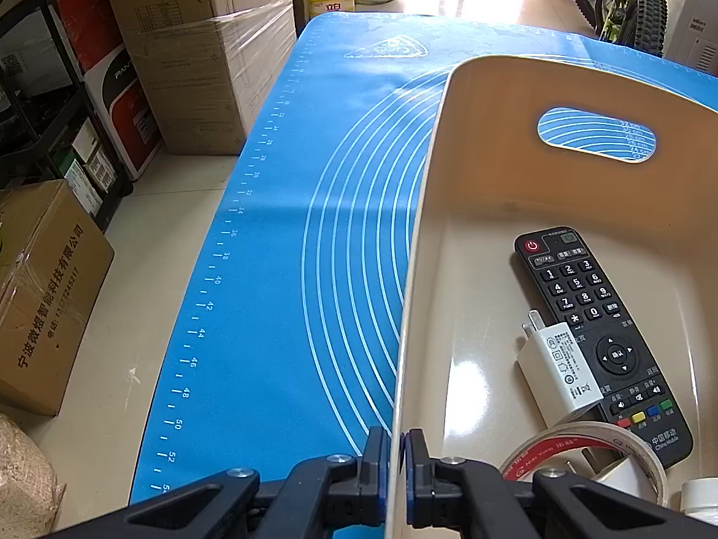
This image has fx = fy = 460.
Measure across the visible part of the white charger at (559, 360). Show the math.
Real span ≈ 3.3 cm
Edges: (524, 377), (581, 351)
Span in pixels = √((581 - 524)² + (377 - 351)²) = 63 px
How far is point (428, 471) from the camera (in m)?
0.10
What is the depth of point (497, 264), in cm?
28.8
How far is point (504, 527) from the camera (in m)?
0.07
